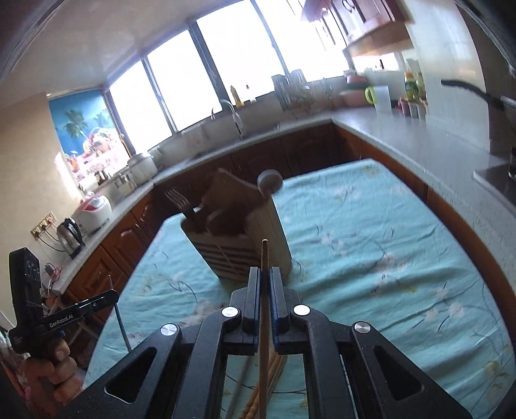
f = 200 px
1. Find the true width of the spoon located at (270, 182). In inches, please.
1.5 in
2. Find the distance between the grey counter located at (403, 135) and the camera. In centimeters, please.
50.1 cm
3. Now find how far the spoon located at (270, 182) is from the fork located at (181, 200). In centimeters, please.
15.8 cm
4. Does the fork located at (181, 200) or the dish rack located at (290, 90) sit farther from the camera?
the dish rack
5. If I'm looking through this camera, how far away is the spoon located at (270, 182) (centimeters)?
27.0 cm
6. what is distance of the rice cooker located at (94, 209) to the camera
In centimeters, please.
94.8 cm
